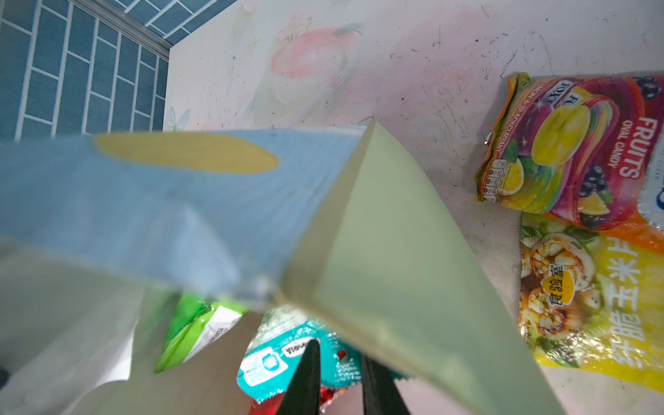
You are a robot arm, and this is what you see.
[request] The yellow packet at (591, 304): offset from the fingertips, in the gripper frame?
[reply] Right: 7.7in, down: 1.9in, forward: 2.8in
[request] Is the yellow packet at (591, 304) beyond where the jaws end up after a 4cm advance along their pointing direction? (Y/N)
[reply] Y
